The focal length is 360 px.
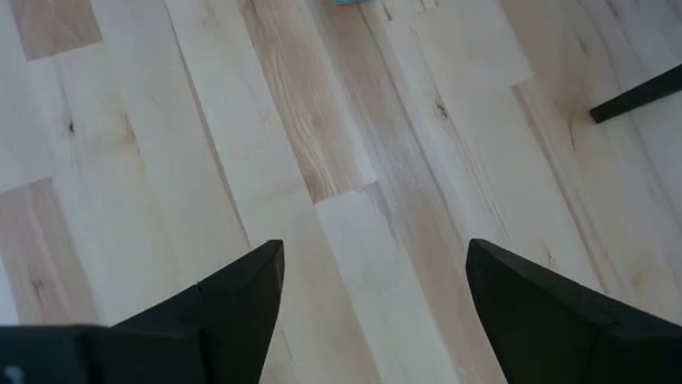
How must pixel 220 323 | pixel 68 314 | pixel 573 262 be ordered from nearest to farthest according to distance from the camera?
pixel 220 323, pixel 68 314, pixel 573 262

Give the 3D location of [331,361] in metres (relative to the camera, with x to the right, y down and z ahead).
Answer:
(-0.006, 0.100, 0.212)

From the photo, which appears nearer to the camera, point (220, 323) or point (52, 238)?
point (220, 323)

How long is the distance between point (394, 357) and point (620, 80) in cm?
24.8

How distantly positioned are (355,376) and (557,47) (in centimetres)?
26.1

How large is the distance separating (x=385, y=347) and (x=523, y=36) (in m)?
0.23

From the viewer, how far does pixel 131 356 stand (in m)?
0.04

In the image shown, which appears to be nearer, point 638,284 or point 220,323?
point 220,323

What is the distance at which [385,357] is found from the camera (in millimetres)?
214

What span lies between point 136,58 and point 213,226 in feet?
0.40

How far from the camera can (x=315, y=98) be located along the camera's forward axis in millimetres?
236

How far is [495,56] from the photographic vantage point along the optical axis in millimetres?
249

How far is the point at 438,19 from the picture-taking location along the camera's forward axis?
0.25 m

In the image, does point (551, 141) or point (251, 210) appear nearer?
point (251, 210)

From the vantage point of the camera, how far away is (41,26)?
230 mm

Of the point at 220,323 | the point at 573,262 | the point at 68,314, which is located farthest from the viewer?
the point at 573,262

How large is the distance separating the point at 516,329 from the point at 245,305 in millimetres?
60

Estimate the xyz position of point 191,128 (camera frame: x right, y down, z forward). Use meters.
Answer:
(-0.094, -0.040, 0.227)

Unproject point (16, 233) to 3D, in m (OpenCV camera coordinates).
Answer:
(-0.189, 0.024, 0.210)

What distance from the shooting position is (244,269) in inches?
3.30

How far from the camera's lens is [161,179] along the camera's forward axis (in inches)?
8.71

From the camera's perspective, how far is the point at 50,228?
0.21m

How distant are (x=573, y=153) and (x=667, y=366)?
0.764 ft
